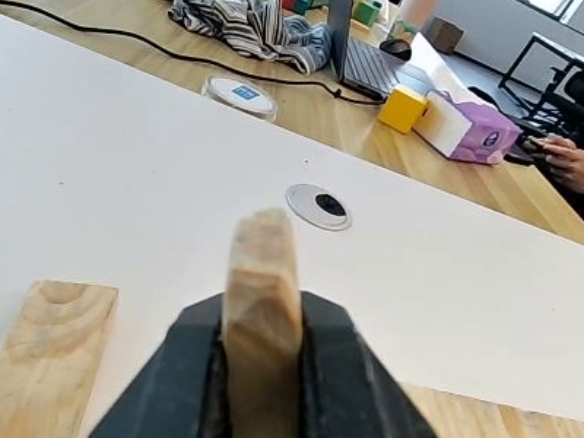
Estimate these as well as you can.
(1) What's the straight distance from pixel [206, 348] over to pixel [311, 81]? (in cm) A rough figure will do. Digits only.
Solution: 67
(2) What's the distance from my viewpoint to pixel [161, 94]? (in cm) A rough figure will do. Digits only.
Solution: 42
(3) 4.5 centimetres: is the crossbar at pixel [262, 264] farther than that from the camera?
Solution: Yes.
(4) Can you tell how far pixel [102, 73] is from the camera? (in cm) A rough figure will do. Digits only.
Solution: 41
